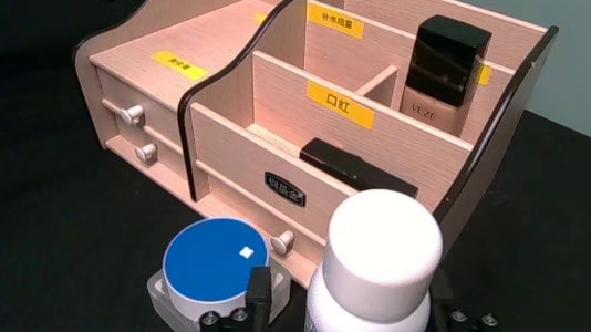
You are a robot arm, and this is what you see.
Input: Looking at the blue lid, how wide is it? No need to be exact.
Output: That'd be about 0.05 m.
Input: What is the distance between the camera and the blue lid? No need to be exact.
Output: 0.23 m, roughly.
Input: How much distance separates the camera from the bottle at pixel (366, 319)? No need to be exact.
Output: The depth is 0.13 m.
